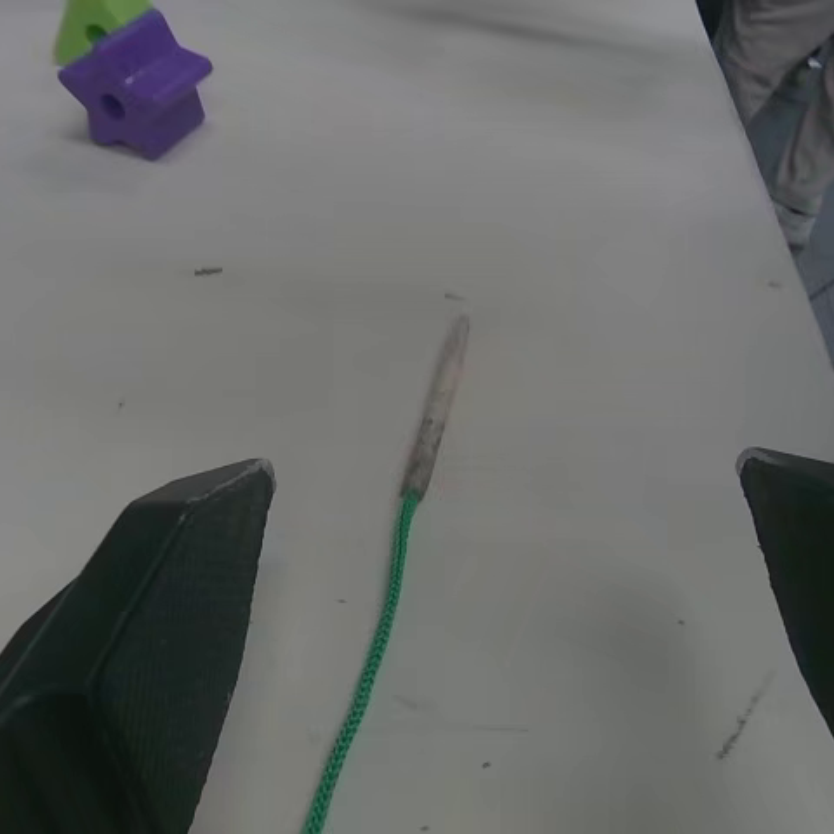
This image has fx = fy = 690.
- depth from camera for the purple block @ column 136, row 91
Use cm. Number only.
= 18.6
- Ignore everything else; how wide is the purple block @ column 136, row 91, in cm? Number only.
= 3.7
